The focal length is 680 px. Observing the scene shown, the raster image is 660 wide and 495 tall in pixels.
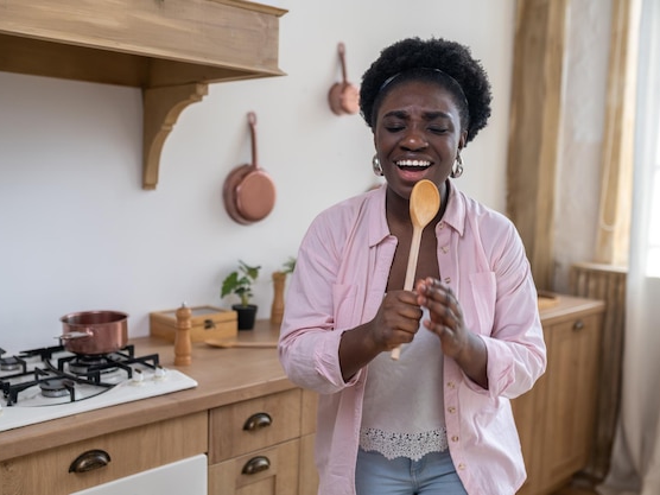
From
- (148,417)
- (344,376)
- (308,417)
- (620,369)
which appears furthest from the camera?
(620,369)

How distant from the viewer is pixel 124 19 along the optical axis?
1451 mm

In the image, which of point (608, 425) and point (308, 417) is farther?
point (608, 425)

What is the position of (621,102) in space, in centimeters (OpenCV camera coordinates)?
(128, -64, 298)

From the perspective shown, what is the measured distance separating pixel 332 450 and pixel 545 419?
1.75 meters

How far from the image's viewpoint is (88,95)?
190 cm

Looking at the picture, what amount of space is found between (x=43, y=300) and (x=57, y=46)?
2.21ft

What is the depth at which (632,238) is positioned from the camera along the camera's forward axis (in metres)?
2.82

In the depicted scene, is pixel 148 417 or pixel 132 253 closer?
pixel 148 417

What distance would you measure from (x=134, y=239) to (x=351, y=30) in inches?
45.4

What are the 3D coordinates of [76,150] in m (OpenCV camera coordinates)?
(-0.70, -0.27, 1.89)

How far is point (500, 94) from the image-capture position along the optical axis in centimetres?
323

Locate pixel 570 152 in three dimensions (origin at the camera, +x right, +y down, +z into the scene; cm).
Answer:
(112, -44, 316)

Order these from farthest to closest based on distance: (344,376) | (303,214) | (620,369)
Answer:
(620,369) → (303,214) → (344,376)

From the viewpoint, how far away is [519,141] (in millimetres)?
3278

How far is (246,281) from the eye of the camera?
224 cm

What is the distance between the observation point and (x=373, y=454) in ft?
4.04

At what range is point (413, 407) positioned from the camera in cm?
122

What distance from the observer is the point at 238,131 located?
2.25 meters

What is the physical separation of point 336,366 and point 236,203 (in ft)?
3.90

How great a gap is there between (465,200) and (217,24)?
75cm

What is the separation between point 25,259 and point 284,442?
838mm

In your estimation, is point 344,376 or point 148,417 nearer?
point 344,376
